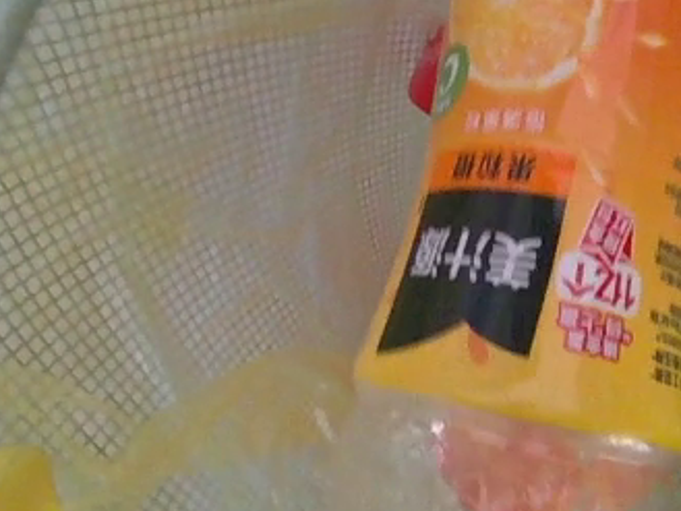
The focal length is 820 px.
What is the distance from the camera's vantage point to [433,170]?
0.154m

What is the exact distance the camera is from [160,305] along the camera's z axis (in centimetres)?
18.1

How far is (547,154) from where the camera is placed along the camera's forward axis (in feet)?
0.455

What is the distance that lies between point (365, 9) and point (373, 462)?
0.375ft

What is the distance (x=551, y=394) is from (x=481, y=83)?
0.058 metres

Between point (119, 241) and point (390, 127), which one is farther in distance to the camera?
point (390, 127)

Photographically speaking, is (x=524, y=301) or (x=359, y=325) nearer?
(x=524, y=301)

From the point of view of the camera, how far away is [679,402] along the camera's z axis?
134 mm

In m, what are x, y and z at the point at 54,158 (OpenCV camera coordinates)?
(-0.053, -0.018, 0.154)

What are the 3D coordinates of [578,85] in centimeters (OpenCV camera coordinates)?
(4.2, -3.0, 14.0)

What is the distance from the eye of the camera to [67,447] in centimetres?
14.9

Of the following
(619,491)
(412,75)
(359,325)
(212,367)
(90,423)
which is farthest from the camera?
(359,325)

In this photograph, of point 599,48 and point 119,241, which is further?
point 119,241

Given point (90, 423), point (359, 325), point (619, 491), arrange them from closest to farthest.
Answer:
1. point (619, 491)
2. point (90, 423)
3. point (359, 325)

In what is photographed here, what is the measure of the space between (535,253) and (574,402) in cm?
2.5

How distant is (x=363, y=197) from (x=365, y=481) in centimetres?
11.7

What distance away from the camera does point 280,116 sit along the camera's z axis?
20.2cm

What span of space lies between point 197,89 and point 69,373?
0.065 metres

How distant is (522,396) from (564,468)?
13 mm

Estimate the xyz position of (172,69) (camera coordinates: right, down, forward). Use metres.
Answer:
(-0.035, -0.039, 0.170)

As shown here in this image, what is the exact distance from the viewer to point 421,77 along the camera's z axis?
22.5 centimetres

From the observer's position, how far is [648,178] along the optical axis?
137 millimetres

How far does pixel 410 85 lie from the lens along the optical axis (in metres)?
0.231
